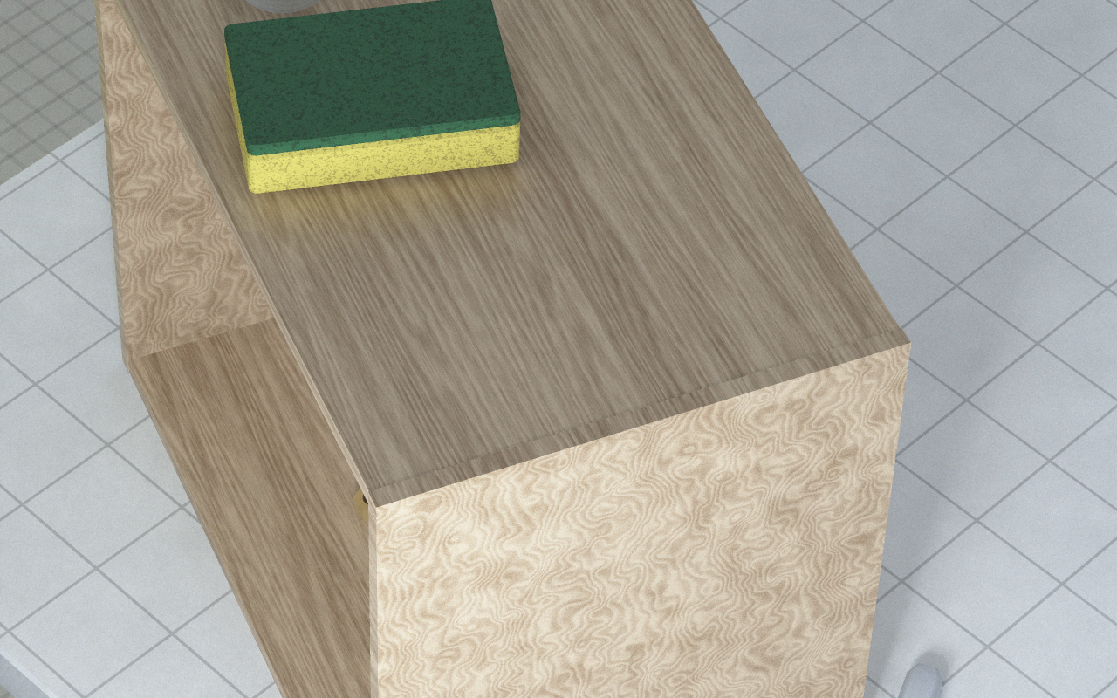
Prompt: how far away is the sponge at (x=371, y=94) from the camera in this shot
(A) 1.7 m
(B) 3.8 m
(C) 0.8 m
(D) 8.3 m
Response: A

Prompt: Tell me if the spot at (x=185, y=256) is nearer to the camera than 1.2 m.
(A) Yes
(B) No
Response: B

Prompt: Guess how far the spot at (x=913, y=298) is from the lens.
(A) 3.5 m
(B) 2.1 m
(C) 1.2 m
(D) 0.7 m
Response: B

Prompt: Looking at this photo, what's the depth of the spot at (x=202, y=218)?
(A) 0.4 m
(B) 4.3 m
(C) 2.0 m
(D) 0.9 m
Response: C

Prompt: Could you estimate how much farther the spot at (x=818, y=13) is from the camera than the spot at (x=625, y=226)?
(A) 0.9 m
(B) 0.5 m
Response: B

Prompt: How far off is the spot at (x=464, y=102) from whoever took this picture?
(A) 4.6 m
(B) 1.7 m
(C) 1.0 m
(D) 2.8 m
Response: B

